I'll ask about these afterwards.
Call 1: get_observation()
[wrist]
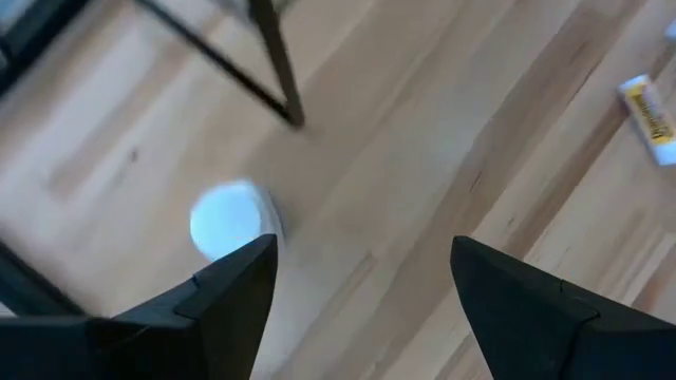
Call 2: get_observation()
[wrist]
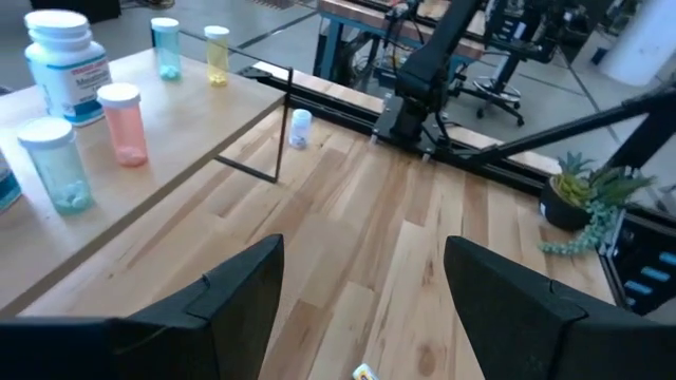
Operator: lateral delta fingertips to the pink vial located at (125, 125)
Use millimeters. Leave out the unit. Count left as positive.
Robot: 172
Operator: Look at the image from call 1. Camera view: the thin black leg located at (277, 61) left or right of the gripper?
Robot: left
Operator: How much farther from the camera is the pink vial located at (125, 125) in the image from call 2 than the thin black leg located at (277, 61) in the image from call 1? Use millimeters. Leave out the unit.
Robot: 69
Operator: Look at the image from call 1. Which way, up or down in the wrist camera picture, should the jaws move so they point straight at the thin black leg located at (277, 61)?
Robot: up
